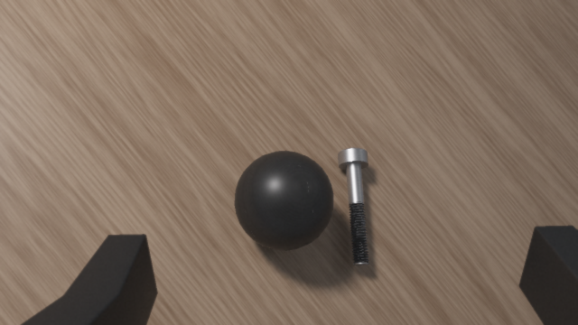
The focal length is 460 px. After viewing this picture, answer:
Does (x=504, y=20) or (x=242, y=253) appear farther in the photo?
(x=504, y=20)

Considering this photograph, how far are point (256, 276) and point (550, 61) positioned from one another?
0.27 metres

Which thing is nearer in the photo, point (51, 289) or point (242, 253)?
point (51, 289)

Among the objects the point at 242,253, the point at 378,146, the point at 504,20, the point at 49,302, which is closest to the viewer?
the point at 49,302

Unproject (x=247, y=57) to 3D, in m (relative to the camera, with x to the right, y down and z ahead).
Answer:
(-0.022, -0.055, 0.243)

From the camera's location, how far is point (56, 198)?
18.8 centimetres

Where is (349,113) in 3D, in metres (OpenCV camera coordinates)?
(0.034, -0.027, 0.255)

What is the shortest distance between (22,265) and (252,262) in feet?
0.30

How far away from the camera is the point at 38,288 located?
17.6cm

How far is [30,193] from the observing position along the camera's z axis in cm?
18.5

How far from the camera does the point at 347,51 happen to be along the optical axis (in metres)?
0.27

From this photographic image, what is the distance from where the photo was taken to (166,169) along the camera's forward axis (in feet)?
0.68

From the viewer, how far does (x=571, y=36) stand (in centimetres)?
35.6

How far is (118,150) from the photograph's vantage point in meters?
0.20

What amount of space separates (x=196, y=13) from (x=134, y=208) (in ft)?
0.35

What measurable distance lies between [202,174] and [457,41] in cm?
19.6

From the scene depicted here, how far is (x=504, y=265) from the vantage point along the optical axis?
0.26 meters
